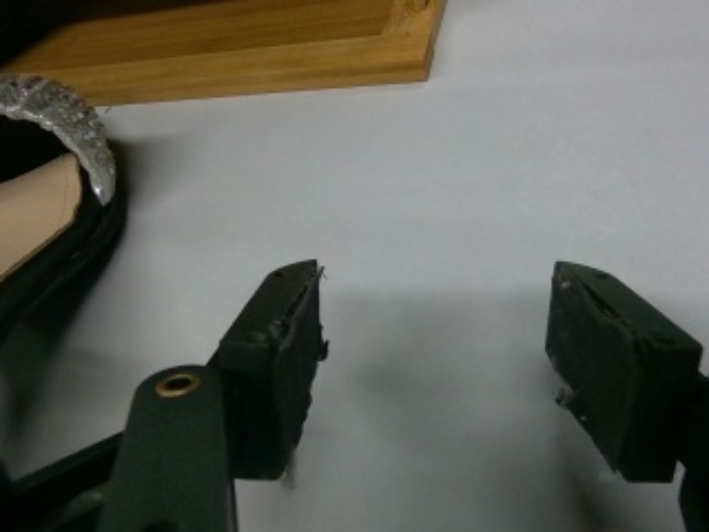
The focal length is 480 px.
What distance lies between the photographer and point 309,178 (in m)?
0.171

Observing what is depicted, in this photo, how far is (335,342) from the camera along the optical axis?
0.131 meters

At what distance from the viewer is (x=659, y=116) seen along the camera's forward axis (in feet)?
0.467

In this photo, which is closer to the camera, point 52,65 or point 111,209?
point 111,209

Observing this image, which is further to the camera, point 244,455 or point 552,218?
point 552,218

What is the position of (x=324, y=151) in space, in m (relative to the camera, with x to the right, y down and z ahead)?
(-0.010, -0.042, 0.177)

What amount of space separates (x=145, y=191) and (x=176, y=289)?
5.5 centimetres

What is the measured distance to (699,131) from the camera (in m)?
0.135

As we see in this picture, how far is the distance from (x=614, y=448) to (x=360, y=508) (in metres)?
0.059

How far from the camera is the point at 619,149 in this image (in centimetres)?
14.0

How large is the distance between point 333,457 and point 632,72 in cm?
15.6

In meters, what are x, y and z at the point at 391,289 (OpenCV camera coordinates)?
(0.011, 0.006, 0.135)

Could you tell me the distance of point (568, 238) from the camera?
128mm

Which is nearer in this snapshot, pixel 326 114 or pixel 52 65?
pixel 326 114

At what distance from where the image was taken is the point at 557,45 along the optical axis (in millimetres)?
176

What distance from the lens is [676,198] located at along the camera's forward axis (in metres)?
0.125

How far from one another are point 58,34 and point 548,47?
0.288 meters
